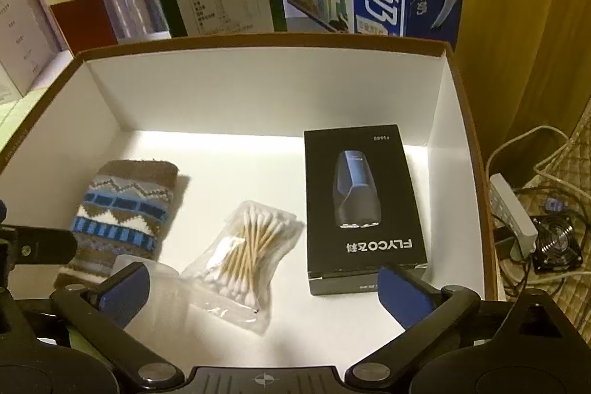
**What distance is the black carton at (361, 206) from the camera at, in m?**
0.246 m

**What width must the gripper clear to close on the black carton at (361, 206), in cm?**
7.8 cm

